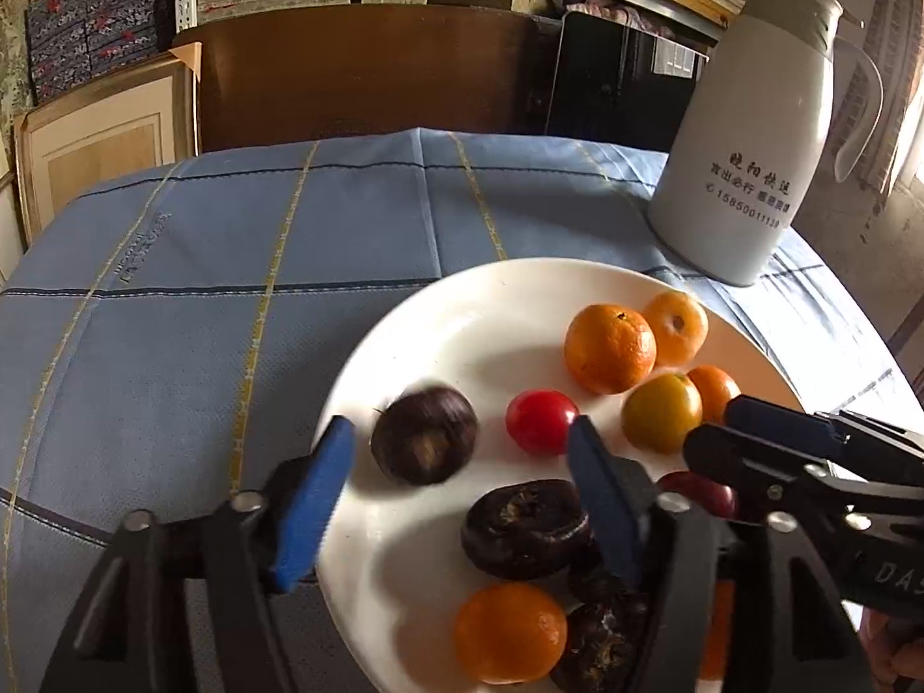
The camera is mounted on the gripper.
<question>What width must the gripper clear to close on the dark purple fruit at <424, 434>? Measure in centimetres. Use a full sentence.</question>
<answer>A gripper closing on the dark purple fruit at <424, 434> needs an opening of about 4.3 centimetres.</answer>
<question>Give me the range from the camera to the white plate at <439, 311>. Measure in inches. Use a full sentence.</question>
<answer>Seen from the camera, the white plate at <439, 311> lies at a depth of 7.5 inches.</answer>
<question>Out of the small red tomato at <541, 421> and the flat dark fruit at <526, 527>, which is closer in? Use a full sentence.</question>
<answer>Looking at the small red tomato at <541, 421> and the flat dark fruit at <526, 527>, the camera sits closer to the flat dark fruit.</answer>
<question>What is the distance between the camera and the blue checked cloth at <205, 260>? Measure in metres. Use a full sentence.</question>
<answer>Looking through the camera, the blue checked cloth at <205, 260> is about 0.240 metres away.</answer>
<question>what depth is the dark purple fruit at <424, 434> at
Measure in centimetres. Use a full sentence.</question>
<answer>Looking through the camera, the dark purple fruit at <424, 434> is about 14.1 centimetres away.</answer>
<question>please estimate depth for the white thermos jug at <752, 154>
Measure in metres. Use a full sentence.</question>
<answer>From the viewpoint of this photo, the white thermos jug at <752, 154> is 0.231 metres away.</answer>
